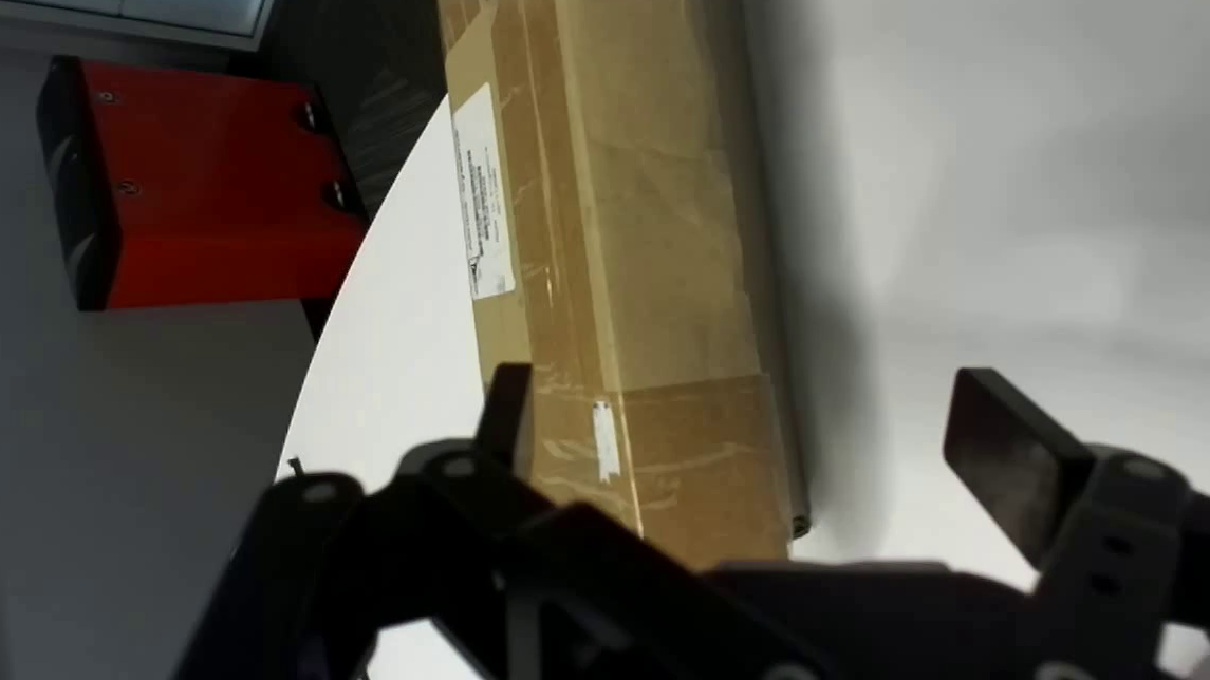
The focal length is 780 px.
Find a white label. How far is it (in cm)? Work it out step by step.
Position in the image: (473, 118)
Edge pixels: (471, 97), (494, 295)
Apparent size = √((494 - 471)² + (295 - 97)²) = 199 px
Physical size ≈ 7.7 cm
Depth = focal length · physical size / apparent size = 780 · 7.7 / 199 = 30.2 cm
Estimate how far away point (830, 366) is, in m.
0.255
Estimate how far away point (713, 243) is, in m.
0.227
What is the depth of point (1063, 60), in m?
0.198
